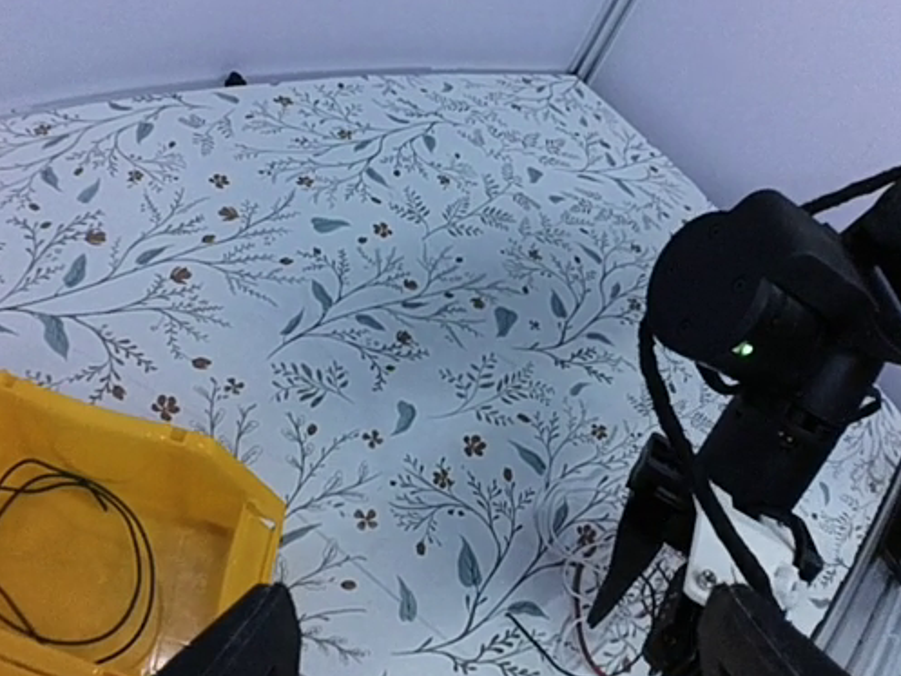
After going 0.05 m forward, am I still short of the yellow bin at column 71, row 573? (Y/N)
Answer:
Y
What's the image-vertical offset of the yellow bin from the gripper's line in the wrist camera (metres)? Number only. Count down as positive.
Answer:
0.137
For alignment with the yellow bin, what lateral step should the arm take (metres)? Number only. Use signs: + is left.
Answer:
0.215
